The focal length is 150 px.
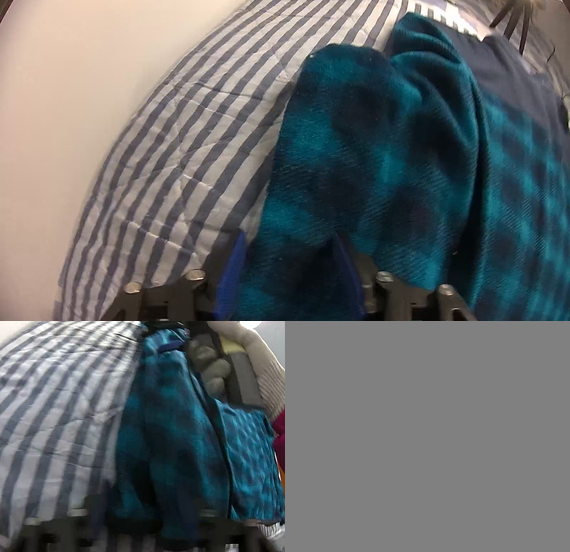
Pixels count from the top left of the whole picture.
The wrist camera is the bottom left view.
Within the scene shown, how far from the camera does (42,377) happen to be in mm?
131

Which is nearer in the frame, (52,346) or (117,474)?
(117,474)

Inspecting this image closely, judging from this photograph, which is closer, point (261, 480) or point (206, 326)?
point (206, 326)

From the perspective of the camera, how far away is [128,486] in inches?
4.70

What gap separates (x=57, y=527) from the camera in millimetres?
61

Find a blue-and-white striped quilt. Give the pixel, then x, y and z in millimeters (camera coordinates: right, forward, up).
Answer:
[36,406], at (-99, 116, 29)

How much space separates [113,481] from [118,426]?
0.056 metres

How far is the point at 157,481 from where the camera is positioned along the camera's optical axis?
12.0 centimetres

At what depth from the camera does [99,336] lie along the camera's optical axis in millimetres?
210

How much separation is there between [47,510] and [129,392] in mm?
150

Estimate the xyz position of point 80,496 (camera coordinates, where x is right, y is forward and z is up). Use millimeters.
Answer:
(-48, 105, -46)

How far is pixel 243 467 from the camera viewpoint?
0.240 meters

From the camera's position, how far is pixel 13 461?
0.086 metres

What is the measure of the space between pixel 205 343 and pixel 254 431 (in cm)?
37.8

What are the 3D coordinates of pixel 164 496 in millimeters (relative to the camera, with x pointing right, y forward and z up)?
(18, 114, -48)

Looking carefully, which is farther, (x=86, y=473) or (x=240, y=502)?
(x=240, y=502)

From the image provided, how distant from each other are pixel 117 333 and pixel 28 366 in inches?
7.25

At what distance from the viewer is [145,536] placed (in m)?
0.112
